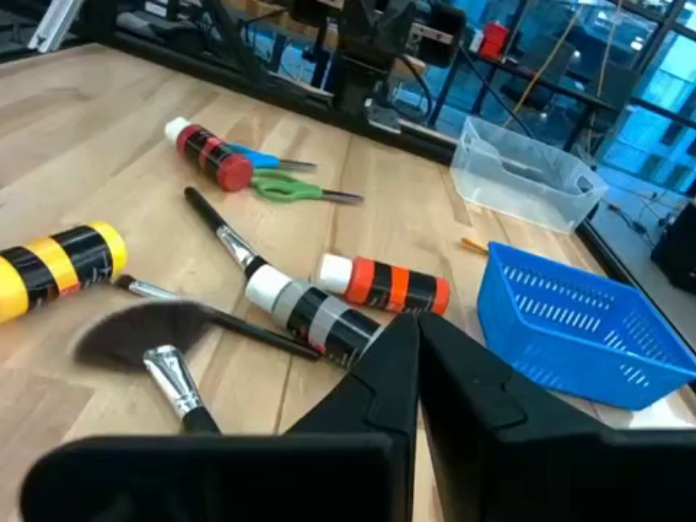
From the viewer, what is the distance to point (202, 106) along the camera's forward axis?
0.60 m

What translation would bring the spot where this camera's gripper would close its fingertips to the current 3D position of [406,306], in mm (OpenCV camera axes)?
(25, 16, 239)

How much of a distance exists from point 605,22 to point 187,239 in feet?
14.90

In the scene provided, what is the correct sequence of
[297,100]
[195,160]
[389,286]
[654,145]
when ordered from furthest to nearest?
[654,145] → [297,100] → [195,160] → [389,286]

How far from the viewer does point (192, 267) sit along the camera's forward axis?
33.6 centimetres

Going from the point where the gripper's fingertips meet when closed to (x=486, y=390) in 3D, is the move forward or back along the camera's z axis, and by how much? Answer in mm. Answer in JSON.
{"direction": "back", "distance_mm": 41}

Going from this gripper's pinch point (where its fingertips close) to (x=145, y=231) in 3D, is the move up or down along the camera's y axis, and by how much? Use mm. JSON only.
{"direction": "up", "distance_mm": 39}

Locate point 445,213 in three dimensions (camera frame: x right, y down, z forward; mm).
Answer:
(118, -57, 563)

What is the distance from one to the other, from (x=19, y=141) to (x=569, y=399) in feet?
1.57

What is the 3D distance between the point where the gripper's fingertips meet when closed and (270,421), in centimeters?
16.9

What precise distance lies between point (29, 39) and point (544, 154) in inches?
27.80

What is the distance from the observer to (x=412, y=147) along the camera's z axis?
71.4 centimetres

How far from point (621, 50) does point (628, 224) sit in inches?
58.50

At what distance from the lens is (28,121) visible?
1.416 ft

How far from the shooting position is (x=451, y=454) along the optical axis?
0.08 meters

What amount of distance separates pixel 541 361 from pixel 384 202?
0.27 m

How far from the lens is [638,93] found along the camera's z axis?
3.97 metres

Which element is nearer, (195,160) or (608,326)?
(608,326)

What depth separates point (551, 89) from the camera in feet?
12.68

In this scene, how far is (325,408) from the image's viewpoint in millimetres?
65

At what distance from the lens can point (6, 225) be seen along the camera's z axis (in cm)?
31.3

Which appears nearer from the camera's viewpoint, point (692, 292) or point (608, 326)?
point (608, 326)

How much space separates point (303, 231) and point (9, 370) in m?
0.24

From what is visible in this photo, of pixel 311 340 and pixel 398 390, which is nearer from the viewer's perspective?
pixel 398 390

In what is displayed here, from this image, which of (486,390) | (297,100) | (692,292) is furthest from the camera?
(692,292)

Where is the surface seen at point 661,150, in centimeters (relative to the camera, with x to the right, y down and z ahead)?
(285.1, -100.8, 406.6)

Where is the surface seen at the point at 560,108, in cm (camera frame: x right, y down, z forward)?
(187.5, -135.1, 402.7)
